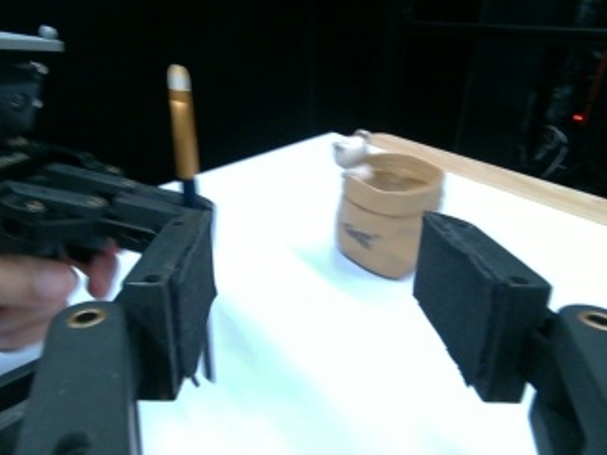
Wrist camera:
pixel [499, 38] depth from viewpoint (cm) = 110.7
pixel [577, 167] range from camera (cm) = 174.7
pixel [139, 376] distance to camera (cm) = 6.9
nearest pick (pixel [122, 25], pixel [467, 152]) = pixel [122, 25]
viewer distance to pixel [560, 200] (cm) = 46.1
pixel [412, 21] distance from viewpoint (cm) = 127.7
